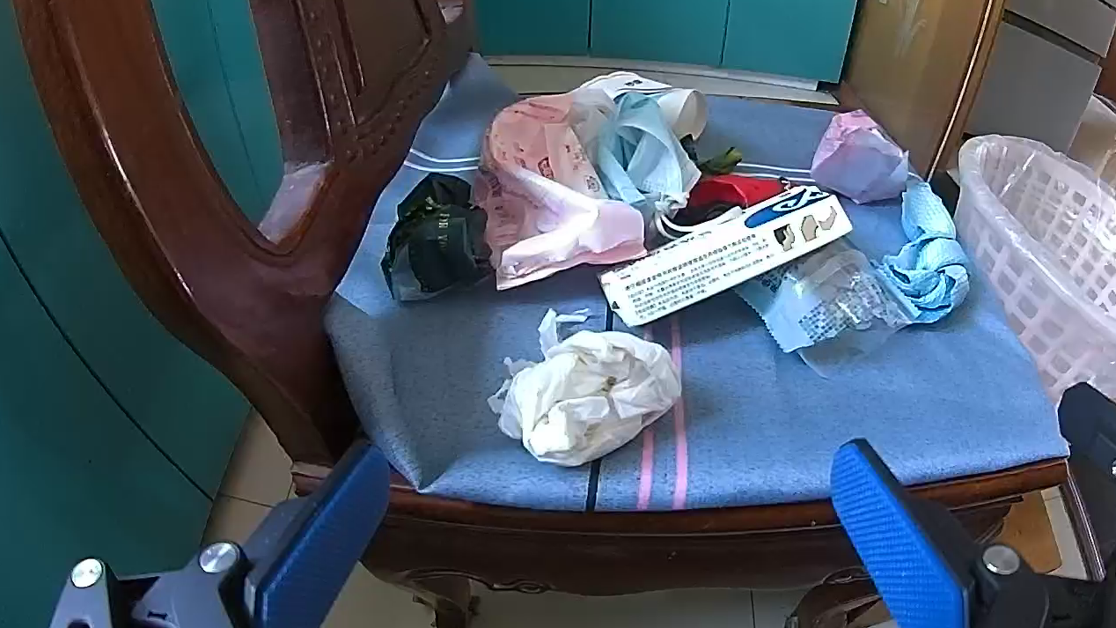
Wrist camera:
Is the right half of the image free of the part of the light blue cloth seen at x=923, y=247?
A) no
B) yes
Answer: A
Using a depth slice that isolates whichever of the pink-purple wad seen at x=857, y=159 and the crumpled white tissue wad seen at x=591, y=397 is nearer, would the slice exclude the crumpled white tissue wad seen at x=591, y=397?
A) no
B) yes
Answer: A
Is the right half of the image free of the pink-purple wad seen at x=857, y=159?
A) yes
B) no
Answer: B
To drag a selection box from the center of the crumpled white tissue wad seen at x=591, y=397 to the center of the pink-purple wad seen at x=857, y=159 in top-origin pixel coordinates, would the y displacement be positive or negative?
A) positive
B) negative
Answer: B
